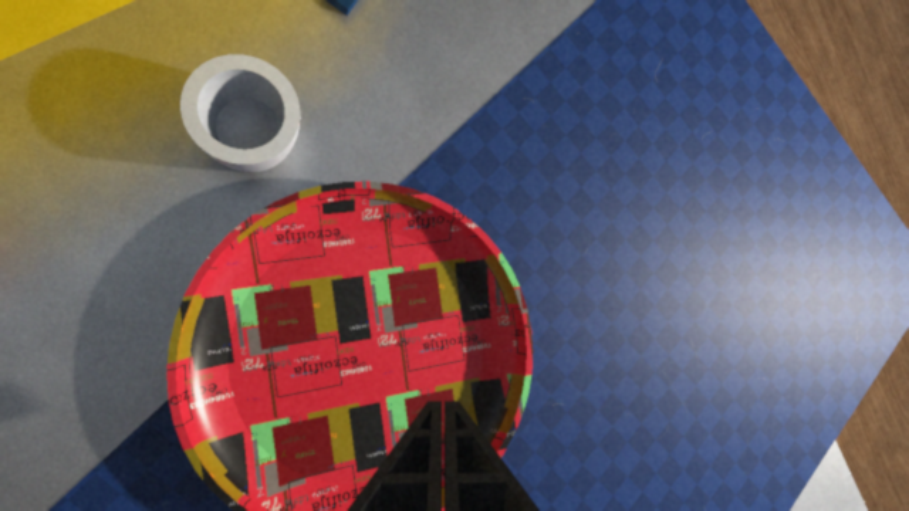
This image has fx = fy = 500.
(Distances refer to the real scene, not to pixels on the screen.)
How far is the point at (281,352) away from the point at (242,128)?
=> 9 cm
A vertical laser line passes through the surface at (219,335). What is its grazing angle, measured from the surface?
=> 68°
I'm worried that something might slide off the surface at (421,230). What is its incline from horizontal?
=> 24°
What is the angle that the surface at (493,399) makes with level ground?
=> 29°
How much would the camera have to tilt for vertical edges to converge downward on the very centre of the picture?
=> 17°
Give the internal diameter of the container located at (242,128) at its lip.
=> 3 cm
